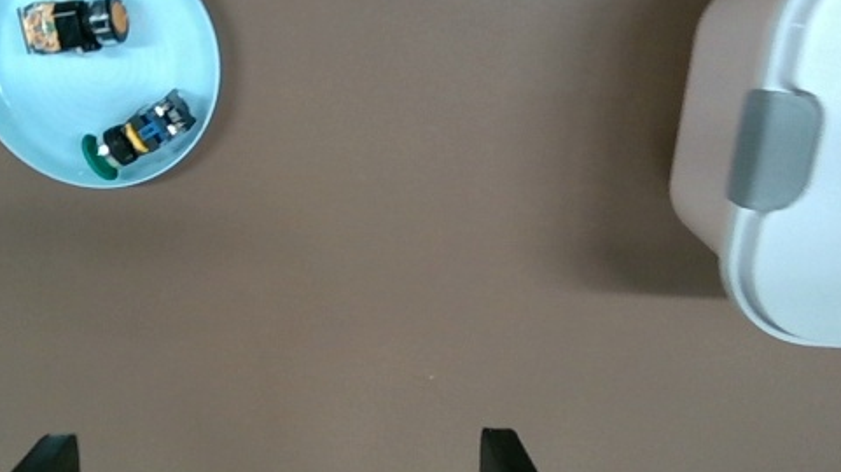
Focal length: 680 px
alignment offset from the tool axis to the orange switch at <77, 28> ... left: 0.162 metres, up: 0.145 metres
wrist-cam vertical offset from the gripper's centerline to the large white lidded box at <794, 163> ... up: 0.058 metres
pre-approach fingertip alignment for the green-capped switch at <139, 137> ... left: 0.123 metres, up: 0.070 metres
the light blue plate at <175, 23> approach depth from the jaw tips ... 0.340 metres
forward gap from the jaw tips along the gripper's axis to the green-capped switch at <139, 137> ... 0.319 metres
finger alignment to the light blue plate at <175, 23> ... left: 0.100 metres, up: 0.152 metres
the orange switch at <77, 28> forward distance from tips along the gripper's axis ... 0.314 metres
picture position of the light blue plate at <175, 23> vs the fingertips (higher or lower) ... higher
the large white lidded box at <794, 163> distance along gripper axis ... 0.197 metres
